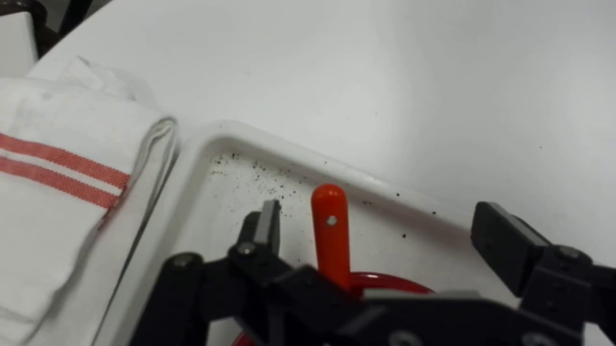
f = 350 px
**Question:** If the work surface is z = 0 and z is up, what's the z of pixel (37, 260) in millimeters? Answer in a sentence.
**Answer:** Measured up from the work surface, pixel (37, 260) is at 66 millimetres.

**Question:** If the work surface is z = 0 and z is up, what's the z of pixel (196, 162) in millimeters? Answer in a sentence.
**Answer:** Measured up from the work surface, pixel (196, 162) is at 32 millimetres.

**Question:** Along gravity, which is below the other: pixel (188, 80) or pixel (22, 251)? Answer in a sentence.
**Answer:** Of pixel (188, 80) and pixel (22, 251), pixel (188, 80) is lower.

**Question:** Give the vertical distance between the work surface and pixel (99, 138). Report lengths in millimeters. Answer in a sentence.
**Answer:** Pixel (99, 138) is 53 millimetres above the work surface.

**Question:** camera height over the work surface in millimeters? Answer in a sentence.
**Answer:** The camera is 259 millimetres above the work surface.

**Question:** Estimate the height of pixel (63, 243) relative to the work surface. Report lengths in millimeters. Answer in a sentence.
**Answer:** Measured up from the work surface, pixel (63, 243) is at 64 millimetres.

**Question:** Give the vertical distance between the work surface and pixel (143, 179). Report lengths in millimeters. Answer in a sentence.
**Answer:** Pixel (143, 179) is 43 millimetres above the work surface.

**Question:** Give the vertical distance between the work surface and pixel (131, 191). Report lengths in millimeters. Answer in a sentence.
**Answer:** Relative to the work surface, the height of pixel (131, 191) is 46 millimetres.

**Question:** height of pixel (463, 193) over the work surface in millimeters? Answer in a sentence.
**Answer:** Relative to the work surface, the height of pixel (463, 193) is 0 millimetres.

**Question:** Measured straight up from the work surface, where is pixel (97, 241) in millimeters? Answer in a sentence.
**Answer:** Relative to the work surface, the height of pixel (97, 241) is 51 millimetres.

